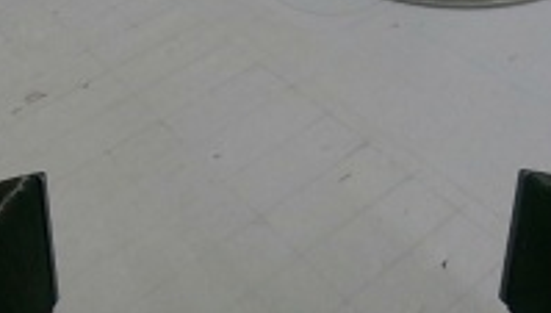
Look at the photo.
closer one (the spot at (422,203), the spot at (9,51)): the spot at (422,203)
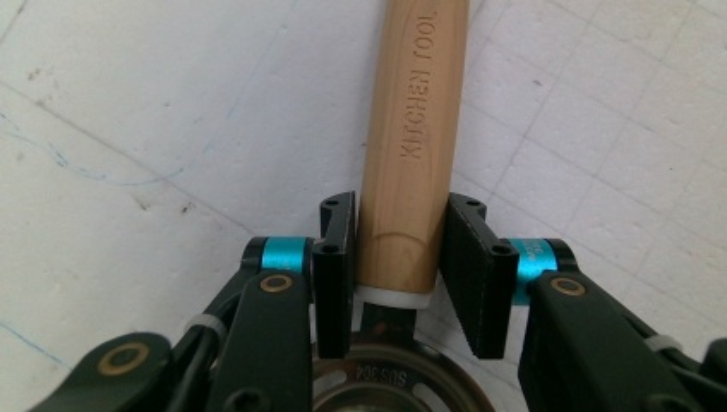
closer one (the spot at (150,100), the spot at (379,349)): the spot at (379,349)
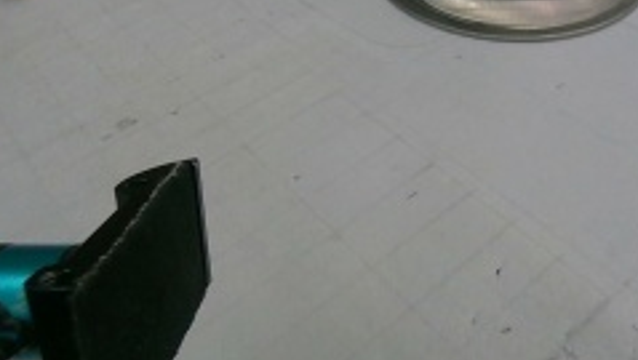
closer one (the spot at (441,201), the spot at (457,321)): the spot at (457,321)
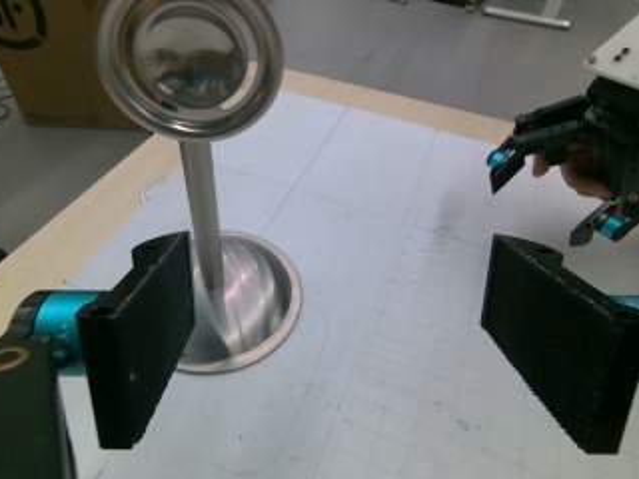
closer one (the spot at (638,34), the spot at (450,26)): the spot at (638,34)
